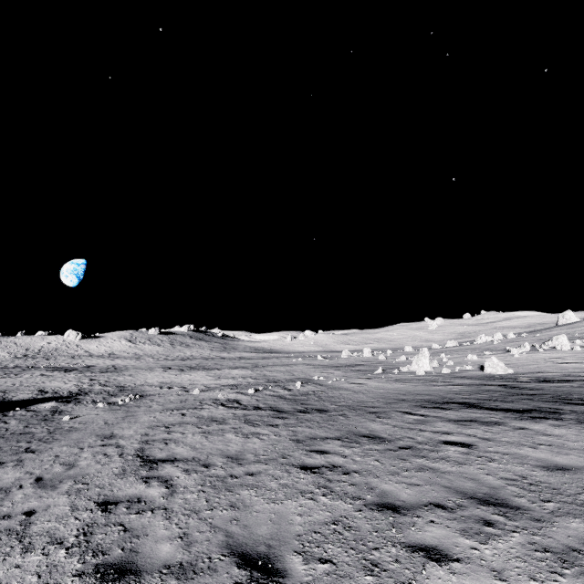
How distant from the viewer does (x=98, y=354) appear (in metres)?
59.2

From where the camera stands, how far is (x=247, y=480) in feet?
20.8

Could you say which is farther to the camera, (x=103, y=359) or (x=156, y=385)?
(x=103, y=359)

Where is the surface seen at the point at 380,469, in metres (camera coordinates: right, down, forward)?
(1.98, 4.00, 6.58)

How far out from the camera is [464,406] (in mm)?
12234

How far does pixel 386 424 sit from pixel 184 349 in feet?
228

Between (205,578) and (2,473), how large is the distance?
25.0 ft

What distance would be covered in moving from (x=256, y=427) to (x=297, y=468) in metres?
3.99

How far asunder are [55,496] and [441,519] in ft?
24.4

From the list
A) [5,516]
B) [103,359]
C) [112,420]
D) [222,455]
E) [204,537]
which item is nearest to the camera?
[204,537]

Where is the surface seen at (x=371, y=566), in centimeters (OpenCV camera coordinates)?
(102, 352, 375)

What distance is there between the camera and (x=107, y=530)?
4.77 meters

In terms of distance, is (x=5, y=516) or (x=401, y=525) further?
(x=5, y=516)

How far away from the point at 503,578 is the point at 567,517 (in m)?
2.09

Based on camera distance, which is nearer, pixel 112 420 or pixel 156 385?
pixel 112 420

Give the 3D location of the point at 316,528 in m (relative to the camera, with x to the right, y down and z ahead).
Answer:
(0.38, 3.70, 4.56)

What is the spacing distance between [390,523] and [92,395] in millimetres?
23097

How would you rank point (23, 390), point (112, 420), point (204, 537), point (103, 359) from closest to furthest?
1. point (204, 537)
2. point (112, 420)
3. point (23, 390)
4. point (103, 359)

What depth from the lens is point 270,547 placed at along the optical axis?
4.17 m

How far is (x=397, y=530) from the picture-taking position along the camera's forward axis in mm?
4430

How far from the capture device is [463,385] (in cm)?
1752

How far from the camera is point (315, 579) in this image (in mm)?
3570

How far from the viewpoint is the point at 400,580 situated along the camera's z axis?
3.50m
